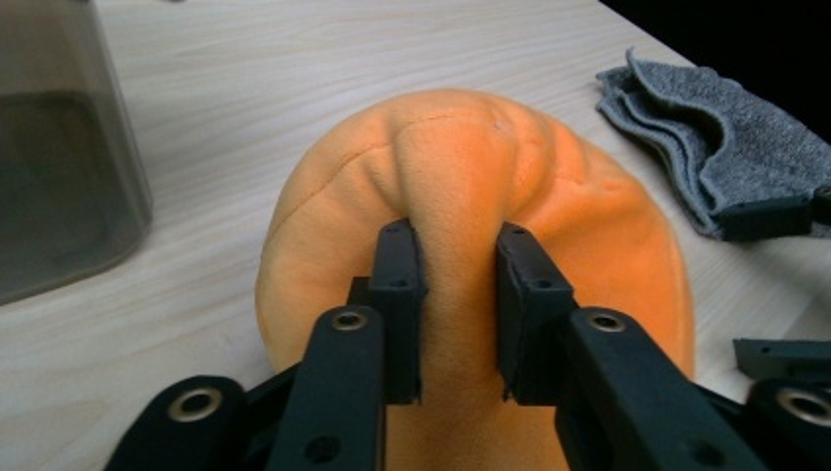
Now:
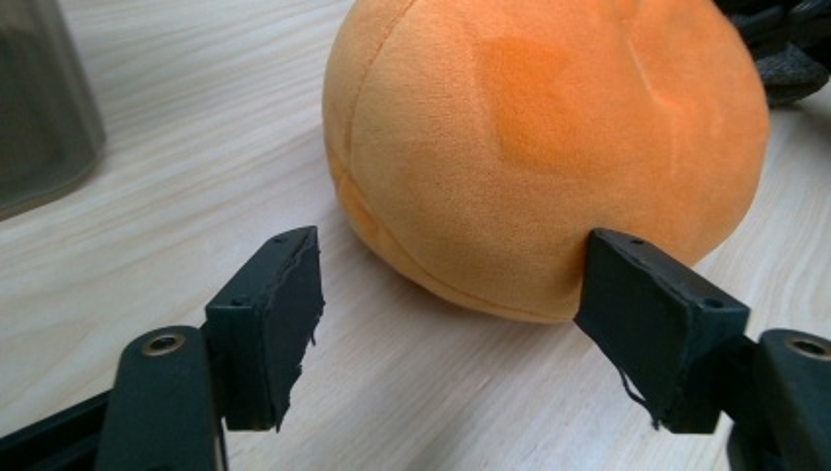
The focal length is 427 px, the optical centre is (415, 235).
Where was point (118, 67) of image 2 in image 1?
[177, 138]
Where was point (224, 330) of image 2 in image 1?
on the gripper
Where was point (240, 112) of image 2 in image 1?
[275, 196]
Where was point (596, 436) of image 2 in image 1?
out of view
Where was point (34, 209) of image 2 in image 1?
[81, 280]
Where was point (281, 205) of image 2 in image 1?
hidden
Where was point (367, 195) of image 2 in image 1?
hidden
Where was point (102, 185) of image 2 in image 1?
[142, 262]
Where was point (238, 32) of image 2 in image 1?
[289, 107]
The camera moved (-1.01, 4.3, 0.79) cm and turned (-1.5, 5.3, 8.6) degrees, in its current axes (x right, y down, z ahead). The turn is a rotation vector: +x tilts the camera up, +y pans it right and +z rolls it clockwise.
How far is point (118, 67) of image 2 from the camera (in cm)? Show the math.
Match in image 1: (177, 138)
Lens distortion: small
Without the rotation = (177, 138) rotated by (1.5, -5.3, -8.6) degrees = (107, 162)
Parallax in y = 162 − 67 = 95 px
Pixels from centre = 162 − 235 = -73 px
Depth = (focal length × move down − pixels from centre × move ahead) / parallax = (427 × 4.3 − (-73) × 0.79) / 95 = (1836.1 − (-57.67)) / 95 = 1893.77 / 95 = 19.9 cm
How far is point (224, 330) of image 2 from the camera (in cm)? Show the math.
Match in image 1: it moves with the camera, so can't triangulate
Estimated depth ≈ 6.7 cm
